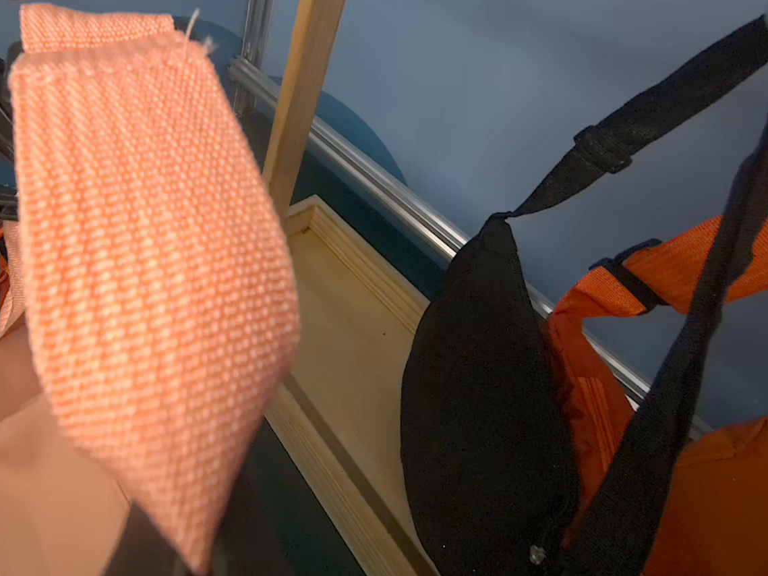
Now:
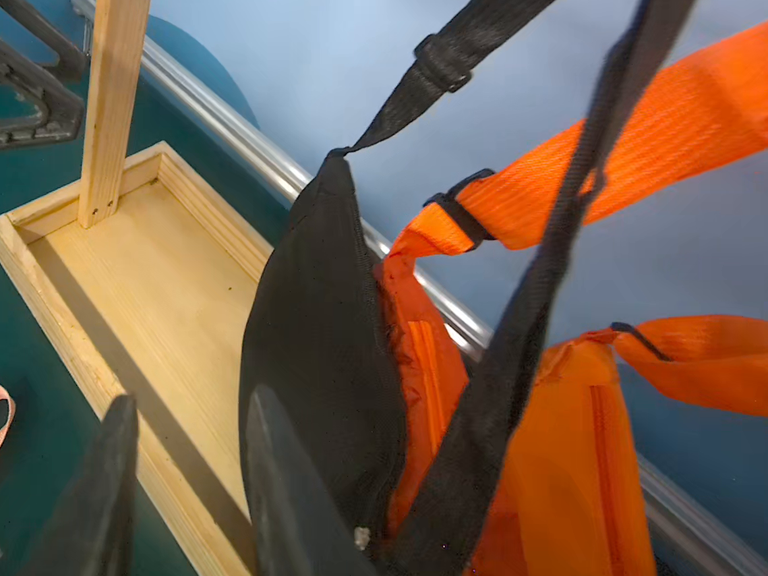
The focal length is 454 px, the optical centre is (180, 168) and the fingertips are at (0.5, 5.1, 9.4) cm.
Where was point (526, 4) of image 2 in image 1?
[678, 109]
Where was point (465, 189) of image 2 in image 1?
[633, 256]
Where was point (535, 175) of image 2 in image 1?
[698, 248]
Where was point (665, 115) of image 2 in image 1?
out of view
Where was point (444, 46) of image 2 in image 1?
[602, 136]
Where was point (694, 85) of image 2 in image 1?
out of view
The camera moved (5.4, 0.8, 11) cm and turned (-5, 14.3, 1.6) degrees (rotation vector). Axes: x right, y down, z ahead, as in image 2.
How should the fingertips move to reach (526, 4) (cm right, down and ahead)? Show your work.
Same point in image 1: (678, 109)
Lens distortion: small
With the camera's turn undone = (678, 109) rotated by (5, -14.3, -1.6) degrees = (482, 74)
Shift in y = 74 - 4 = 70 px
Pixels from centre = 74 - 168 = -94 px
Depth = (focal length * move down - pixels from centre * move ahead) / shift = (454 * 0.8 - (-94) * 11) / 70 = (363.2 - (-1034)) / 70 = 1397.2 / 70 = 20.0 cm
Right of the camera ~ 15.3 cm
Down from the camera ~ -6.7 cm
Offset = (right, down, depth) - fingertips = (15.3, -6.7, 20.0) - (0.5, 5.1, 9.4) = (14.8, -11.8, 10.6) cm
Is that point where the fingertips would close? no
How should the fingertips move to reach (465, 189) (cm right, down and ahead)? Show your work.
Same point in image 1: (633, 256)
Lens distortion: small, but non-square pixels can throw off triangulation
Depth by eye ~ 27.9 cm
Right of the camera = (x - centre x) * depth / focal length = (465 - 180) * 27.9 / 454 = 17.5 cm
Down from the camera = (y - centre y) * depth / focal length = (189 - 168) * 27.9 / 454 = 1.3 cm
Offset = (right, down, depth) - fingertips = (17.5, 1.3, 27.9) - (0.5, 5.1, 9.4) = (17.0, -3.8, 18.5) cm
Is that point where the fingertips would close? no
